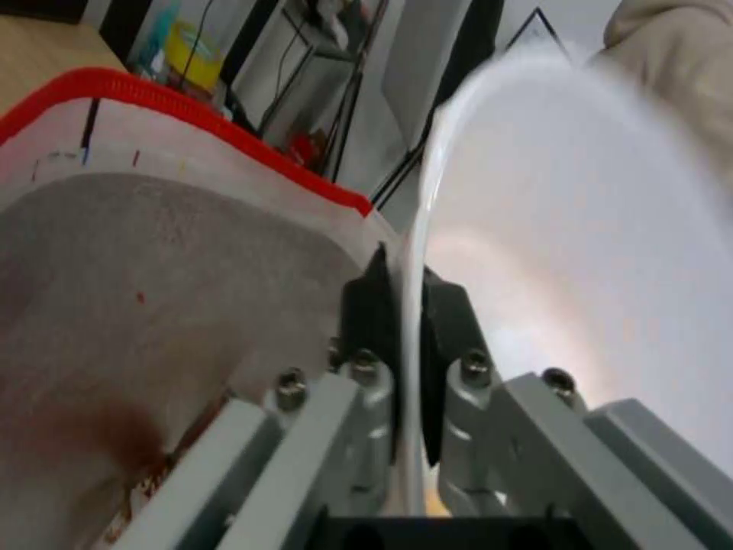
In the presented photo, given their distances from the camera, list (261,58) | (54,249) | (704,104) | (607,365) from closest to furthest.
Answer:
(54,249), (607,365), (704,104), (261,58)

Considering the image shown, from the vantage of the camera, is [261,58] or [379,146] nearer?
[261,58]

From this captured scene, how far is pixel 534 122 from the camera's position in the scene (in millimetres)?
161

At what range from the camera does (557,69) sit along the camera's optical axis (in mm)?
147

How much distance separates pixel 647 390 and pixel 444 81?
1.307m

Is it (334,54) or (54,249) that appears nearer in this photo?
(54,249)

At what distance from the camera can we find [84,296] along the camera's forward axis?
0.162 meters

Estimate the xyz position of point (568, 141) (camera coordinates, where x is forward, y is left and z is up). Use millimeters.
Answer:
(169, -92, 46)

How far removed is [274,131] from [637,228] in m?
1.889

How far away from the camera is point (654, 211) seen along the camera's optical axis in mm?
177

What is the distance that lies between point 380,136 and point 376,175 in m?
0.200

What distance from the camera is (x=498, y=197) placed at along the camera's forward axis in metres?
0.185

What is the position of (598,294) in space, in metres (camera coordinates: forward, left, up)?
(0.205, -0.129, -0.008)

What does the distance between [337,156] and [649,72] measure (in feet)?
6.639

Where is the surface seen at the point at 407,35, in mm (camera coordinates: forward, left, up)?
(1527, -165, 742)

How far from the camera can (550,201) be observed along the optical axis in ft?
0.615

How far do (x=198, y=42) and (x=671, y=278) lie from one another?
2.966 ft

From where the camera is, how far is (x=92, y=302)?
0.552 feet

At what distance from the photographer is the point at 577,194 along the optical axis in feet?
0.604

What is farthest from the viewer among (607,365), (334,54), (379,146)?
(379,146)

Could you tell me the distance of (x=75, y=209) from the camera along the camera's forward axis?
0.134 meters

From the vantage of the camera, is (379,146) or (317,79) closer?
(317,79)

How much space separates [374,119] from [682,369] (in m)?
2.464
